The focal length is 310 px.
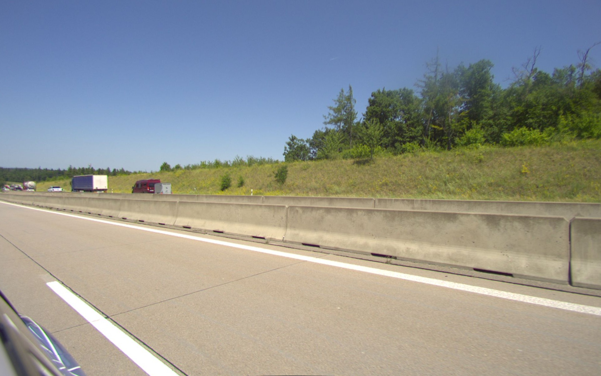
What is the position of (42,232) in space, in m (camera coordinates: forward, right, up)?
(11.52, -9.36, -1.62)

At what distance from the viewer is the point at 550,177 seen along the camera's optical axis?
82.8 feet

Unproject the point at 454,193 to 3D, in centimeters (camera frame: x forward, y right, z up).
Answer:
(2845, 1448, -54)

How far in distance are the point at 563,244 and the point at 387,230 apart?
2865 mm

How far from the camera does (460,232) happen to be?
228 inches

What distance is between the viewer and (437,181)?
31034 mm

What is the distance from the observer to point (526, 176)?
26795 millimetres

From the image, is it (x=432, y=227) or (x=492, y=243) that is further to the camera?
(x=432, y=227)

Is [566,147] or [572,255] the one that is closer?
[572,255]

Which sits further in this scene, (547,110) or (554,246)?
(547,110)

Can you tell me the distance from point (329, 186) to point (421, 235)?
108 feet

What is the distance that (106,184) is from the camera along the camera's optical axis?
61.6m

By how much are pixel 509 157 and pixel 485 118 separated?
31.5 meters

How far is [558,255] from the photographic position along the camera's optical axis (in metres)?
4.84

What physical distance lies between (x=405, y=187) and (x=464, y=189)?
5743 mm

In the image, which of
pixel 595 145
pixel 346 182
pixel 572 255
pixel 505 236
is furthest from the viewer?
pixel 346 182

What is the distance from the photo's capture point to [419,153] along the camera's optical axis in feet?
127

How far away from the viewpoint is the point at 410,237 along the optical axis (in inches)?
251

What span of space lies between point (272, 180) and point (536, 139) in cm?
3254

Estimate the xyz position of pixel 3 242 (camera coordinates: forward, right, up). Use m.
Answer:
(9.24, -8.65, -1.59)

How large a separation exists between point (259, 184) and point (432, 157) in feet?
83.1

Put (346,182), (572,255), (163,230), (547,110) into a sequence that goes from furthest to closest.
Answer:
(547,110) > (346,182) > (163,230) > (572,255)

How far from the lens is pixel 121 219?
15909mm
